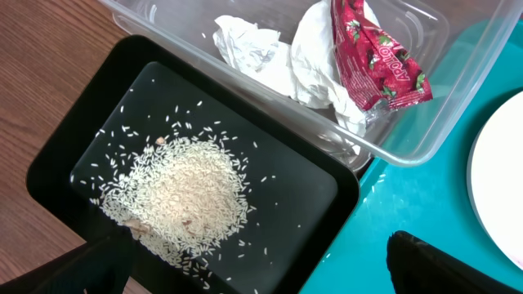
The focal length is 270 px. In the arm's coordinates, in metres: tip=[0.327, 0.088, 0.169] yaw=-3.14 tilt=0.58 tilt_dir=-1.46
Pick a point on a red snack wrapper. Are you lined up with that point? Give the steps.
Red snack wrapper: pixel (382, 74)
Where the gripper would land: (273, 202)
Error right in the picture ~ 0.087 m
Error up in the picture ~ 0.106 m
Picture right, in the arm's axes = (cos(yaw), sin(yaw)) = (cos(-3.14), sin(-3.14)) = (-1.000, -0.002)
Picture up, in the arm's axes = (-sin(yaw), cos(yaw)) = (0.002, -1.000)
Move = error right * picture right + error up * picture up = 0.087 * (-1.000, -0.002) + 0.106 * (0.002, -1.000) = (-0.087, -0.106) m
Goal = tip + move = (0.327, 0.088) + (-0.087, -0.106) = (0.240, -0.018) m
Length of the move = sqrt((-0.087)**2 + (-0.106)**2) = 0.137 m
Lined up (within 0.02 m)? 0.137 >= 0.02, so no
